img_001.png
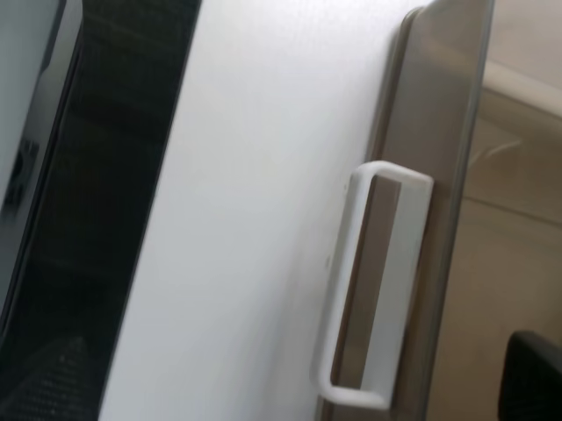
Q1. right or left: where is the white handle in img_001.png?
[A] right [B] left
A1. A

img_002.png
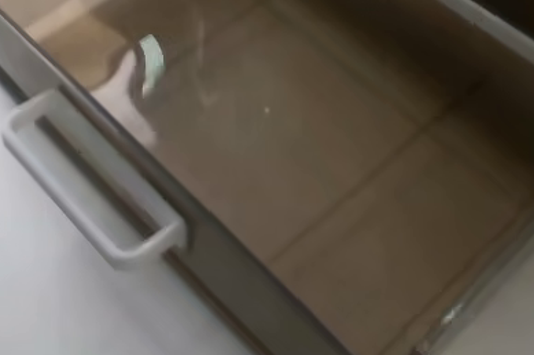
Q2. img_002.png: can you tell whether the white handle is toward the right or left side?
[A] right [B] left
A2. B

